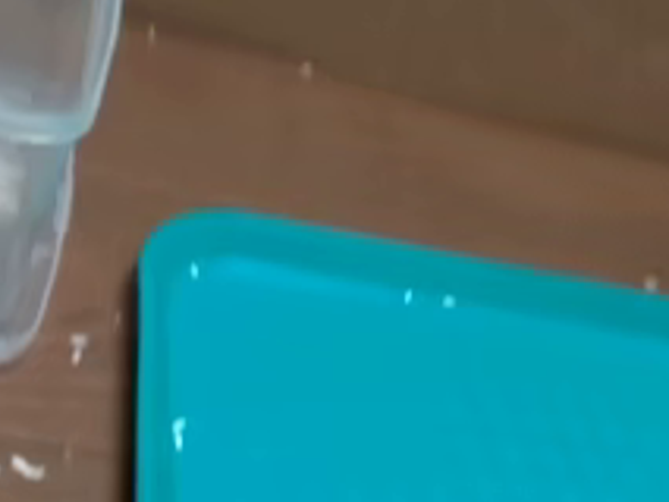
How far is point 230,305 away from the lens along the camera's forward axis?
1.374 feet

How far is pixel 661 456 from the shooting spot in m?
0.450

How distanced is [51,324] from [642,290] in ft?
1.029

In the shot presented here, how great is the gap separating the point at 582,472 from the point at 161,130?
0.248m

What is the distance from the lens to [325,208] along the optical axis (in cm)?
50.4

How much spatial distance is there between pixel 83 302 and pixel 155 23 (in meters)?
0.251

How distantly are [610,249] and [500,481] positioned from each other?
0.210m

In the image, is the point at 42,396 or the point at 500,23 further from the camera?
the point at 500,23

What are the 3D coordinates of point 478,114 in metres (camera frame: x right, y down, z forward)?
(0.083, -0.083, 0.646)

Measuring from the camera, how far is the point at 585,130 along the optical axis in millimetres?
669

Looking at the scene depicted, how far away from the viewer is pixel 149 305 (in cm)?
38.2

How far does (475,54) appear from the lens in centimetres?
62.6

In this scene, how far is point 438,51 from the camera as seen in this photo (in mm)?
623

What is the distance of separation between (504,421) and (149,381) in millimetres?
153

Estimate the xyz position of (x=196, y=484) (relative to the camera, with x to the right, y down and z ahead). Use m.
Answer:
(-0.047, 0.078, 0.339)

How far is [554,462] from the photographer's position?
42.1 centimetres

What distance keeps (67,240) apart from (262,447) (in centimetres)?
12.4

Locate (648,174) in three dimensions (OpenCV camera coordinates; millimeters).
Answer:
(185, -47, 665)

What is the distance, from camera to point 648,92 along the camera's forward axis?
65.8 centimetres
